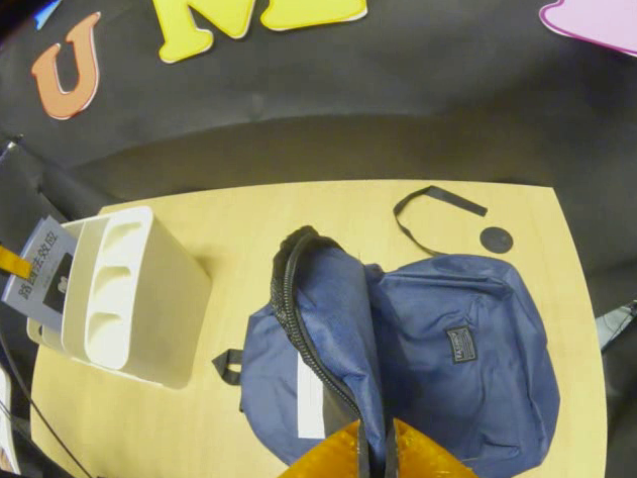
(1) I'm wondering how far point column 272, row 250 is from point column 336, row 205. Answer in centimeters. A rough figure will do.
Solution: Roughly 15 cm.
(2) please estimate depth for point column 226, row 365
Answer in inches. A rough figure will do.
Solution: Roughly 18 in.
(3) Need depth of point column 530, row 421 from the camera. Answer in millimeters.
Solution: Roughly 261 mm.
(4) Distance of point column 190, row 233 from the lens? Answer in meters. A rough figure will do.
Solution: Roughly 0.69 m.
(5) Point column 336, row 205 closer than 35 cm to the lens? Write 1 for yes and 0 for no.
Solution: 0
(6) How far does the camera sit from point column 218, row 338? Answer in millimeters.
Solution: Roughly 498 mm.
